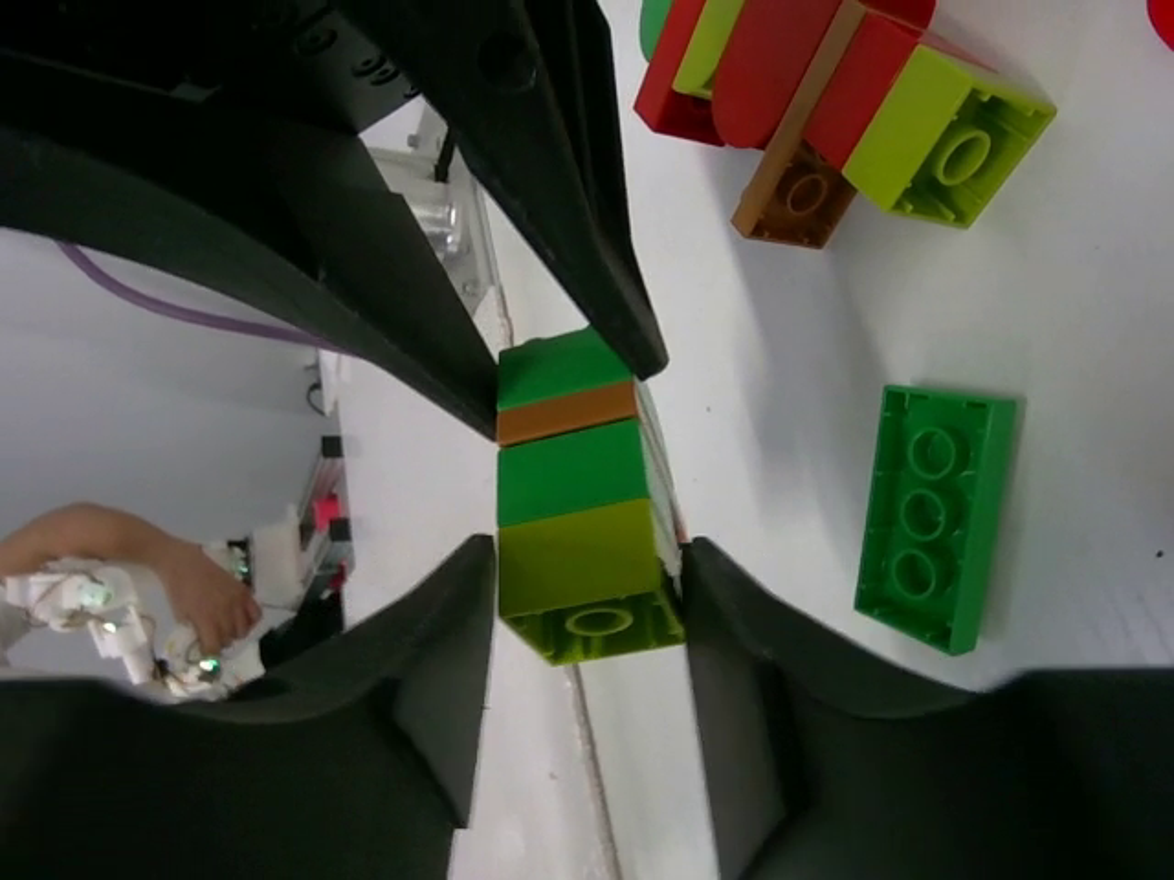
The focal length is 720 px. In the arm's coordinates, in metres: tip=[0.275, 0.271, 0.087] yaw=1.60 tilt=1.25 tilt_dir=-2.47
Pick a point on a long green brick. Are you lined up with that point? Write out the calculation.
Long green brick: pixel (564, 365)
Going straight down, the gripper lands at: (586, 553)
Error right in the image ≈ -0.016 m
Error up in the image ≈ 0.040 m
Image right, in the arm's axes = (cos(yaw), sin(yaw)) = (cos(1.60), sin(1.60)) = (-0.029, 1.000)
Image up, in the arm's axes = (-sin(yaw), cos(yaw)) = (-1.000, -0.029)
Move = error right × image right + error up × image up = -0.016 × (-0.029, 1.000) + 0.040 × (-1.000, -0.029) = (-0.040, -0.017) m
Target = tip + move = (0.275, 0.271) + (-0.040, -0.017) = (0.235, 0.254) m
Distance to move = √((-0.040)² + (-0.017)²) = 0.043 m
Lined up (within 0.02 m)? 0.043 ≥ 0.02, so no
